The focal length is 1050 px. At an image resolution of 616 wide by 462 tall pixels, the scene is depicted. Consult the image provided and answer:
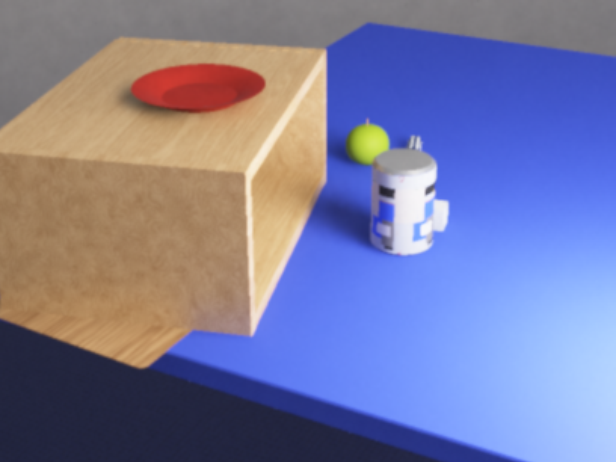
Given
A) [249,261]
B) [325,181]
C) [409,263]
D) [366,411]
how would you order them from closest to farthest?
[366,411]
[249,261]
[409,263]
[325,181]

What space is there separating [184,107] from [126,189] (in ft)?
0.415

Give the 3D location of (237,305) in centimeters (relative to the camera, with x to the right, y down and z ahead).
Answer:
(-7.2, 7.6, 107.7)

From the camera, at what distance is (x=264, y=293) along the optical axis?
3.726ft

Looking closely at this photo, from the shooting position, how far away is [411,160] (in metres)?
1.216

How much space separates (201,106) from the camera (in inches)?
45.49

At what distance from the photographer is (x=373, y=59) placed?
189.8 cm

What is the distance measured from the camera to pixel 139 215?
41.44 inches

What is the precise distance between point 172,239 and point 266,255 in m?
0.178

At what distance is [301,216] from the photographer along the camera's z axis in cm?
129.9

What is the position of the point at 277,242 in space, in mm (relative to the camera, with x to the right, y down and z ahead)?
(-37, 13, 1240)

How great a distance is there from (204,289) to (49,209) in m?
0.178

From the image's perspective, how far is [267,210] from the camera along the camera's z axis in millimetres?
1315

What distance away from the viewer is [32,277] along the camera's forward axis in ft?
3.661

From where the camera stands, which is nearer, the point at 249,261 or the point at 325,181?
the point at 249,261

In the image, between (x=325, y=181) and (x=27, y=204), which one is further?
(x=325, y=181)

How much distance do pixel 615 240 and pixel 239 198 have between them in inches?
19.97
